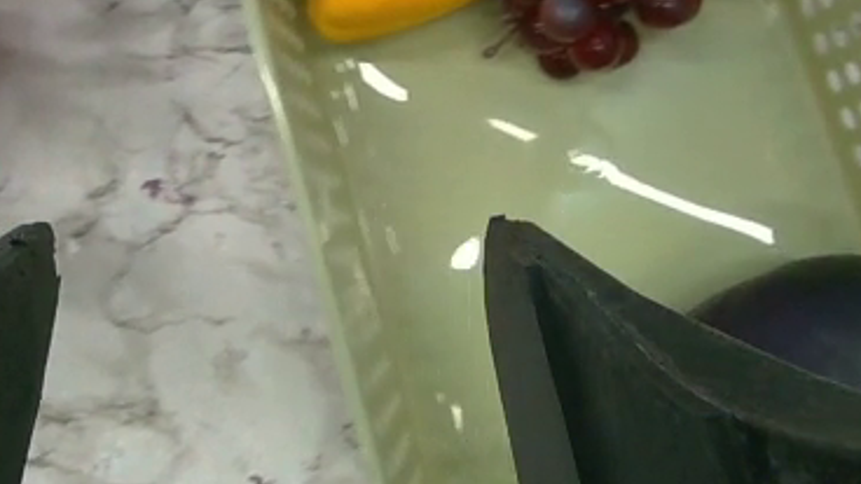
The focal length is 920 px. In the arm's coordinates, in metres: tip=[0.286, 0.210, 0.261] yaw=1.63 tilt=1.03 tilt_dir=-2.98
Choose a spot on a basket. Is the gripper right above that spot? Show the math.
Basket: at (798, 106)
Where the gripper would land: (400, 255)
Offset right in the image ≈ 0.162 m
Offset up in the image ≈ 0.057 m
Image right, in the arm's axes = (cos(yaw), sin(yaw)) = (cos(1.63), sin(1.63)) = (-0.059, 0.998)
Image up, in the arm's axes = (-sin(yaw), cos(yaw)) = (-0.998, -0.059)
Move = offset right · image right + offset up · image up = 0.162 · (-0.059, 0.998) + 0.057 · (-0.998, -0.059) = (-0.066, 0.158) m
Goal = tip + move = (0.286, 0.210) + (-0.066, 0.158) = (0.220, 0.368) m
Distance to move = √((-0.066)² + 0.158²) = 0.171 m
Lined up (within 0.02 m)? 0.171 ≥ 0.02, so no
